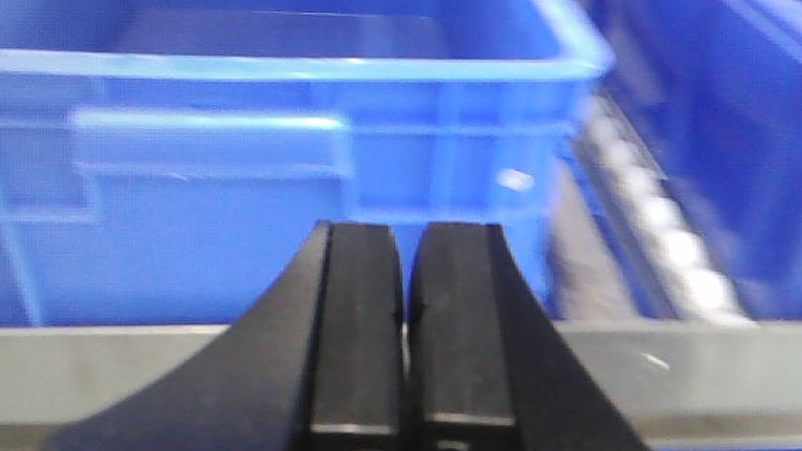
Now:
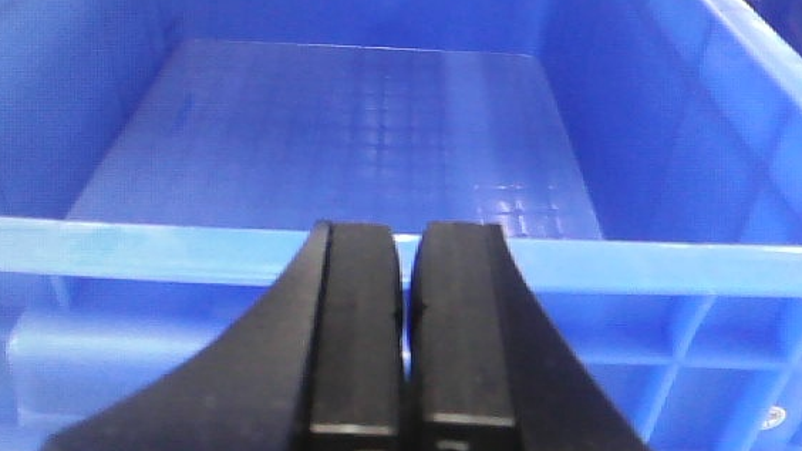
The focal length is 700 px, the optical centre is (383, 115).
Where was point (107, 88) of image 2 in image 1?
[82, 39]
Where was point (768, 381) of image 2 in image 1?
[503, 145]
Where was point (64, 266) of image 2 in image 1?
[100, 70]
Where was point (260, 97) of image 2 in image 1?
[207, 50]
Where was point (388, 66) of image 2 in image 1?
[312, 26]
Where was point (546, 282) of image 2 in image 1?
[367, 78]
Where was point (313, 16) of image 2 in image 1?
out of view
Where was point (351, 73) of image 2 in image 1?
[282, 32]
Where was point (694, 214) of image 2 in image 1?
hidden
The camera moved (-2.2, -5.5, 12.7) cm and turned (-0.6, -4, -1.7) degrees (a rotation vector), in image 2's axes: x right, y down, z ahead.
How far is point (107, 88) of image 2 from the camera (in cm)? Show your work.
In image 1: (82, 39)
Lens distortion: small
Without the rotation = (82, 39) rotated by (0.6, 4, 1.7) degrees = (140, 26)
Disparity in y = 26 - 88 = -62 px
Pixels from centre = 26 - 115 = -89 px
Depth = (focal length * move down - pixels from centre * move ahead) / disparity = (700 * (-5.5) - (-89) * 12.7) / (-62) = (-3850 - (-1130.3)) / (-62) = -2719.7 / (-62) = 43.9 cm
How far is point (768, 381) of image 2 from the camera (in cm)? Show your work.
In image 1: (503, 145)
Lens distortion: small
Without the rotation = (503, 145) rotated by (0.6, 4, 1.7) degrees = (553, 142)
Disparity in y = 142 - 381 = -239 px
Pixels from centre = 142 - 115 = 27 px
Depth = (focal length * move down - pixels from centre * move ahead) / disparity = (700 * (-5.5) - 27 * 12.7) / (-239) = (-3850 - 342.9) / (-239) = -4192.9 / (-239) = 17.5 cm
